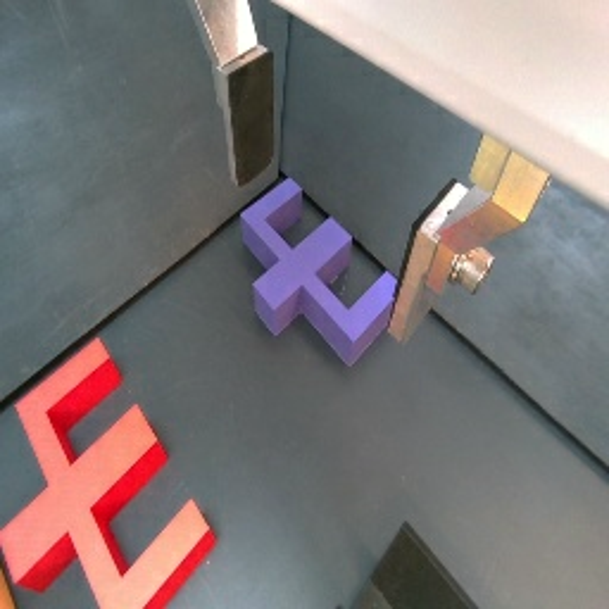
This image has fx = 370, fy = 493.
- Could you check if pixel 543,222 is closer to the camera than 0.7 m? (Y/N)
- Y
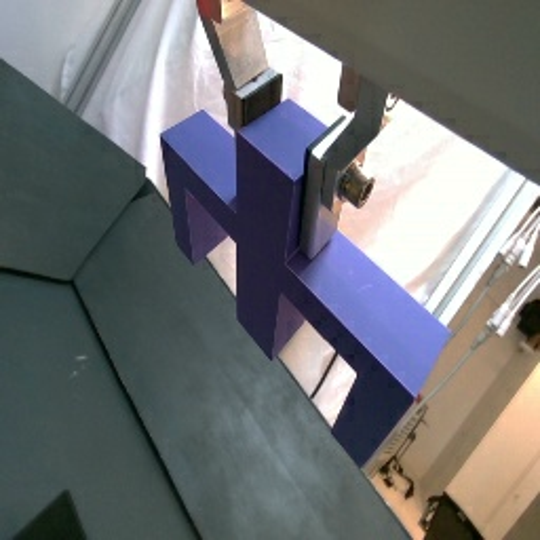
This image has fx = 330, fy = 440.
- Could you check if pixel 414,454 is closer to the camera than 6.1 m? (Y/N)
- Y
